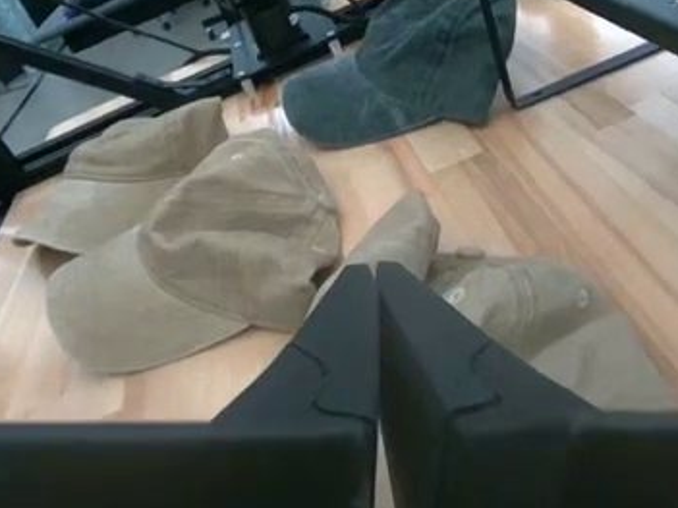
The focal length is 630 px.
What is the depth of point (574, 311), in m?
0.283
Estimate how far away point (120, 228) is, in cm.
53.4
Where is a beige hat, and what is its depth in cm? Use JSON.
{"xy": [526, 298], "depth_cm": 28.2}
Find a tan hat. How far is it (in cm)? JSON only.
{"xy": [128, 167], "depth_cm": 55.8}
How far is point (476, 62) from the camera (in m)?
0.470
